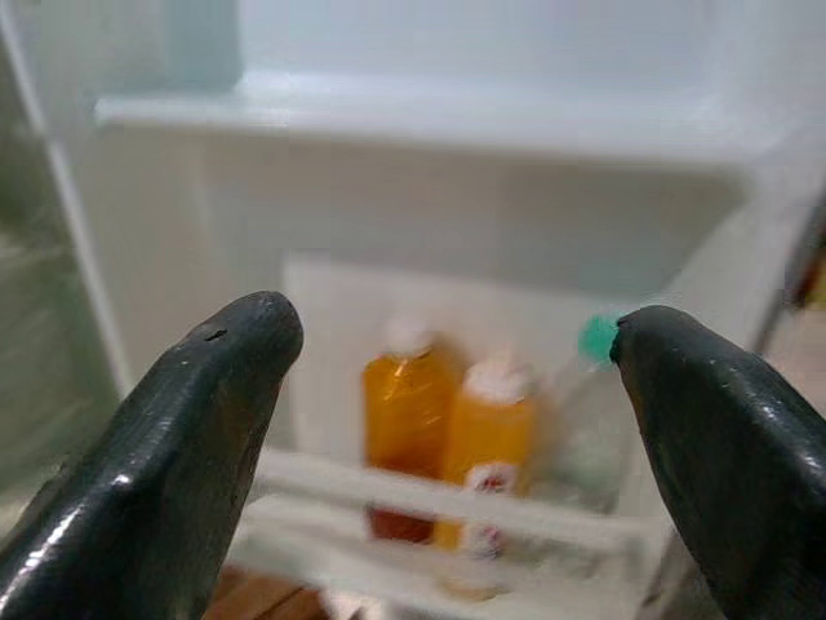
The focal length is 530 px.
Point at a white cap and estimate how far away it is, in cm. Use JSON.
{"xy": [408, 335], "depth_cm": 33.0}
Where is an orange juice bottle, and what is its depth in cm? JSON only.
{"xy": [411, 384], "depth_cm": 32.7}
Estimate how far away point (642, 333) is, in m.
0.093
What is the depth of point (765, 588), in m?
0.063
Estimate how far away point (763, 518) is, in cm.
6.4
